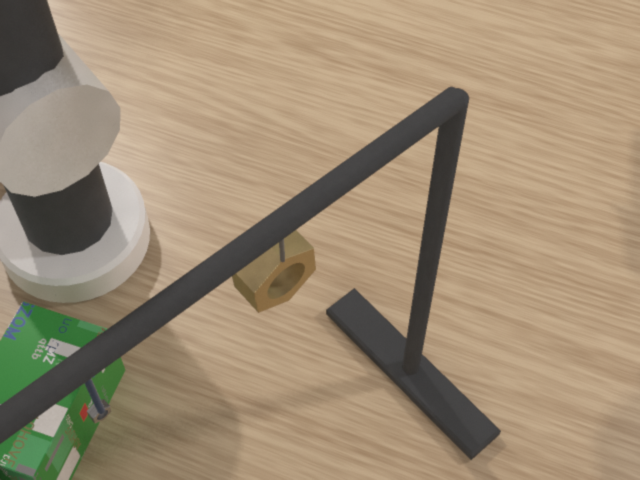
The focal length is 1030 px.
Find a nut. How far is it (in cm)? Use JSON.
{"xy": [269, 267], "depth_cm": 50.3}
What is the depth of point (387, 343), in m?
0.79
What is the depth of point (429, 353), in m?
0.80
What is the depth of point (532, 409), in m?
0.77
